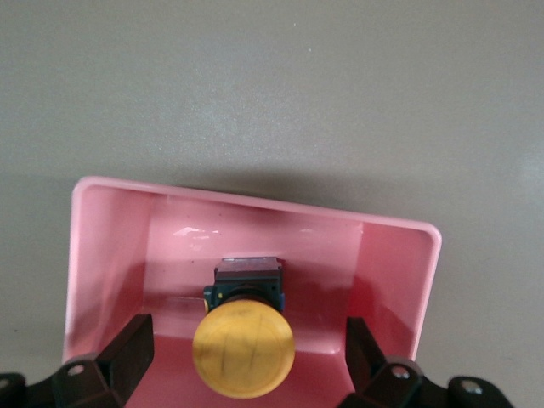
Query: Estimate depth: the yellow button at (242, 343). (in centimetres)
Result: approximately 12.2 cm
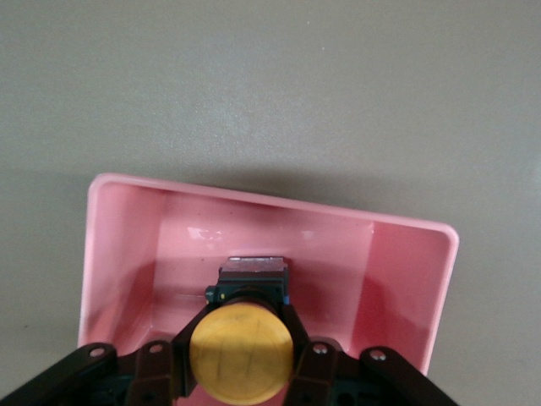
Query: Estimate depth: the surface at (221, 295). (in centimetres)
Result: approximately 15.0 cm
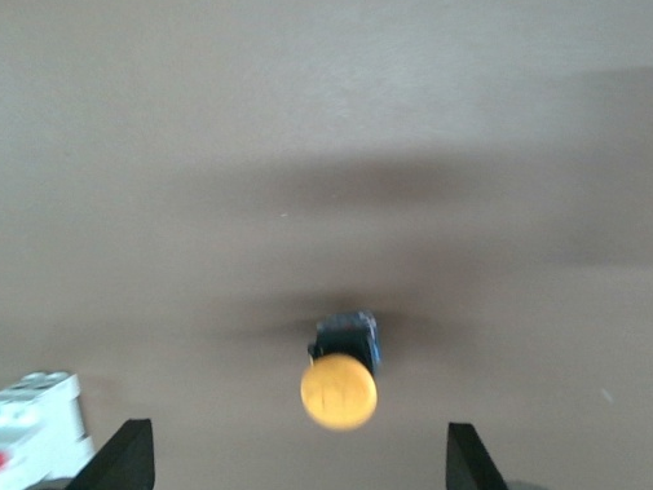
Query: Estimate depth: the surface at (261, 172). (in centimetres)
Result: approximately 31.3 cm
